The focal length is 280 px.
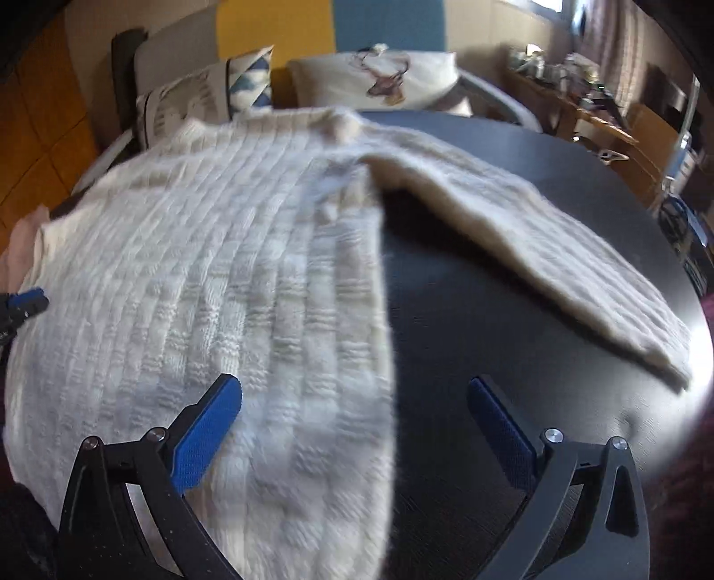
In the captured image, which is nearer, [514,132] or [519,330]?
[519,330]

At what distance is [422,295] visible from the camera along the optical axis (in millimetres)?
165

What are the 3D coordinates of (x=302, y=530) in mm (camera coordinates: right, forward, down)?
(-21, 83, 98)

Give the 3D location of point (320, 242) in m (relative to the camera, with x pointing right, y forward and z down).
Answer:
(-0.020, 0.172, -0.036)

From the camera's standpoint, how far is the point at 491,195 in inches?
8.06

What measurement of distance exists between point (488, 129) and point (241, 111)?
26.25 inches

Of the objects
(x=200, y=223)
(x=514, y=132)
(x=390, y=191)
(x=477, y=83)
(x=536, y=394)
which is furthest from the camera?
(x=477, y=83)

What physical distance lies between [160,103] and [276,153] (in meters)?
0.790

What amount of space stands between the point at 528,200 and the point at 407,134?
155 millimetres

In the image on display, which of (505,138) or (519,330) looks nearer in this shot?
(519,330)

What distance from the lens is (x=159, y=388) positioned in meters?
0.117

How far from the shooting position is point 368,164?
21.5 centimetres

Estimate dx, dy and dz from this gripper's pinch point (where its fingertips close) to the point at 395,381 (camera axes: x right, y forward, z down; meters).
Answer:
(0.021, 0.008, 0.007)

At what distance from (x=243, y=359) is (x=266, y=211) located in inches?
4.49

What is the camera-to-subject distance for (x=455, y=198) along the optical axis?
184 mm

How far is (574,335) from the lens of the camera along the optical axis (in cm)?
14.0

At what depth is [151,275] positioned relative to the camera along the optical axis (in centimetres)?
16.1

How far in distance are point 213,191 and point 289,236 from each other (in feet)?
0.361

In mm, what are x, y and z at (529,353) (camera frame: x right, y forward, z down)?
(107, 138, 33)

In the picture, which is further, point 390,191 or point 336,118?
point 336,118

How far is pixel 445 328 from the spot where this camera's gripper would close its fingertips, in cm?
6.0

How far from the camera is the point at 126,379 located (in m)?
0.119

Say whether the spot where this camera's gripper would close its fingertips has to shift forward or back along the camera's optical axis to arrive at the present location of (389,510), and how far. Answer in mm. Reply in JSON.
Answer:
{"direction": "back", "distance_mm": 31}

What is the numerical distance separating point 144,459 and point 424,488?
0.117 metres

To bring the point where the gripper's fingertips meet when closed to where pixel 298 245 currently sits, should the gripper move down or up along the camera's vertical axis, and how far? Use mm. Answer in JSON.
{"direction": "up", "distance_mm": 70}

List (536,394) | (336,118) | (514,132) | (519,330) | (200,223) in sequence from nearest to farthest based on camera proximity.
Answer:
(536,394), (519,330), (200,223), (336,118), (514,132)

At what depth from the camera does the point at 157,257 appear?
0.171 m
